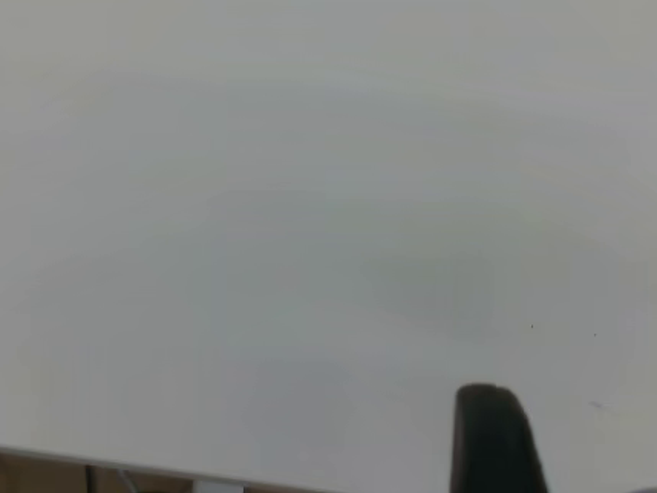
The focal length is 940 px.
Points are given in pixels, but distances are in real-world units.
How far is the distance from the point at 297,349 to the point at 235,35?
21.0 centimetres

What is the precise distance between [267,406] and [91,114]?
0.691ft

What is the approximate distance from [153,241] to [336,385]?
0.131m

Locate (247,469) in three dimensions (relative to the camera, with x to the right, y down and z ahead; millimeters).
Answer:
(-40, 109, 463)

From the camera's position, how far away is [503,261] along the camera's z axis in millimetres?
507

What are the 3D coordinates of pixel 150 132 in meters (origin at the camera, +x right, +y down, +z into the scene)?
(-0.104, -0.067, 0.551)

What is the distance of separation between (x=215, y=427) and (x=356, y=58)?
239 millimetres

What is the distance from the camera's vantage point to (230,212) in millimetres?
527

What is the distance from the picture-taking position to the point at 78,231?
52.4 cm

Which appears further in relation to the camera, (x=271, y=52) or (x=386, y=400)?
(x=271, y=52)

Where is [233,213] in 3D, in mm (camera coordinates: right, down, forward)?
(-53, -19, 526)

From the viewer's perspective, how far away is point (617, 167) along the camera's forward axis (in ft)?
1.739

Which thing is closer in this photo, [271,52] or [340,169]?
[340,169]

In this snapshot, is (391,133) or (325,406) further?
(391,133)

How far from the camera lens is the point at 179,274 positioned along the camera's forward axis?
51.1 cm

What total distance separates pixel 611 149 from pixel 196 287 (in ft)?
0.810

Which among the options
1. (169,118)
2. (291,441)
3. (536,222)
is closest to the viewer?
(291,441)

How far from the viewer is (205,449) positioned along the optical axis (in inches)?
18.42

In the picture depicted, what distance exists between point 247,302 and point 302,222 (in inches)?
2.19

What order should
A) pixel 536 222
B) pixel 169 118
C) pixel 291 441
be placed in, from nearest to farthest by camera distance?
pixel 291 441
pixel 536 222
pixel 169 118

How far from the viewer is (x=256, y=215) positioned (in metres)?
0.525

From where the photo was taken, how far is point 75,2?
0.595 meters

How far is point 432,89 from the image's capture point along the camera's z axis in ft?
1.830
